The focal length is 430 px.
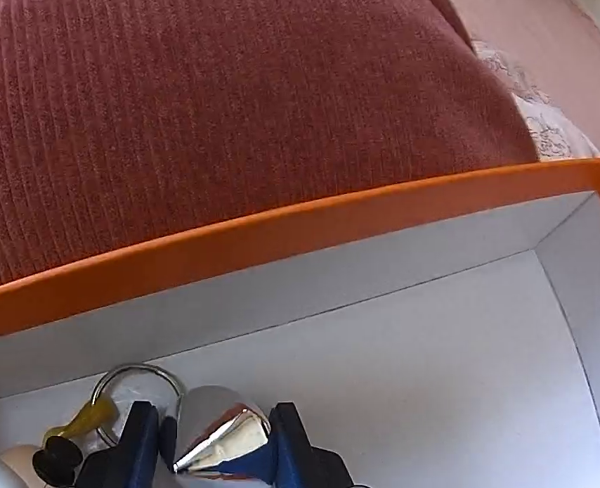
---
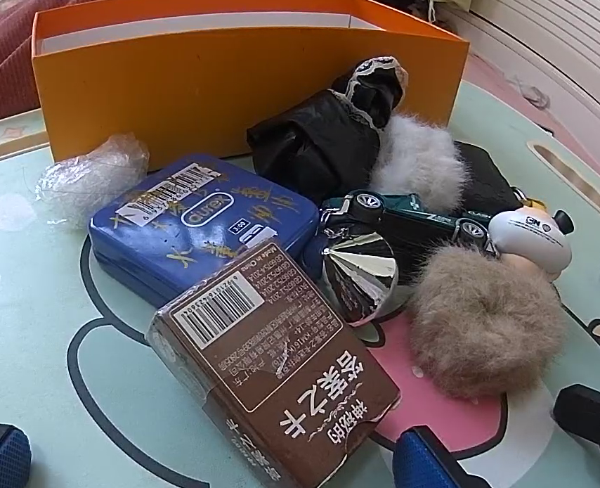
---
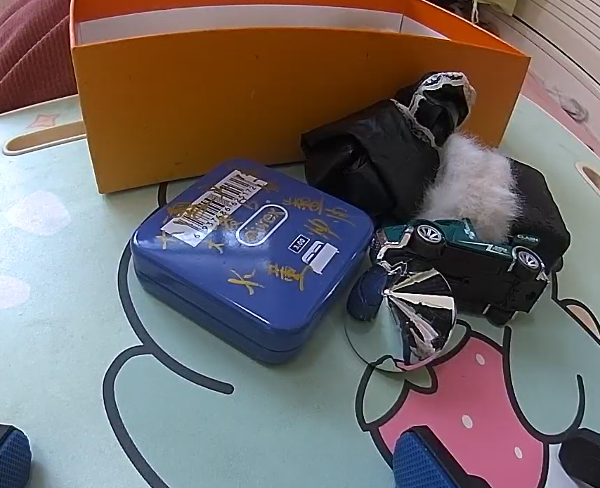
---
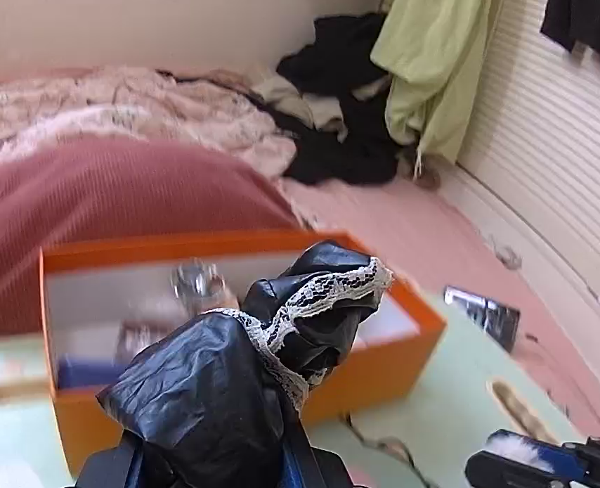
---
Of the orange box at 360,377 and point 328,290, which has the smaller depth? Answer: point 328,290
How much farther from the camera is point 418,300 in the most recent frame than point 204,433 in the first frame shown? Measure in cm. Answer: 20 cm
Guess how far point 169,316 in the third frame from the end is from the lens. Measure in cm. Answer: 9 cm
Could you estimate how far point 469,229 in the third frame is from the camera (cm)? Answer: 15 cm
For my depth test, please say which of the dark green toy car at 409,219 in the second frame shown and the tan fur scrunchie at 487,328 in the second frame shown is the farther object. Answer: the dark green toy car
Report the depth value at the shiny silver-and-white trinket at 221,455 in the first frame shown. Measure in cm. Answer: 9 cm
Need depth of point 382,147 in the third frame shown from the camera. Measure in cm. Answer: 16 cm
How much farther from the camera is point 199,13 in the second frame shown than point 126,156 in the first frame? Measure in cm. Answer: 17 cm
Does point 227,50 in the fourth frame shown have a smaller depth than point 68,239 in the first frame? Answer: nope
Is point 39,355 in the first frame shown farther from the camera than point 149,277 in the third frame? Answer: nope
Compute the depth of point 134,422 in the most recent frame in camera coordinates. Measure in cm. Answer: 9 cm
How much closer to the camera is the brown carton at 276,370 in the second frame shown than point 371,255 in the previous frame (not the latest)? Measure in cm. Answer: 5 cm
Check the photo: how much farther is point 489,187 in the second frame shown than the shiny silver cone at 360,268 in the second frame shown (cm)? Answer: 4 cm
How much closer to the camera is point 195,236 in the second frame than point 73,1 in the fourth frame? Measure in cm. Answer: 90 cm
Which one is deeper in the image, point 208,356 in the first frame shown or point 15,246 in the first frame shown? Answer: point 208,356 in the first frame shown
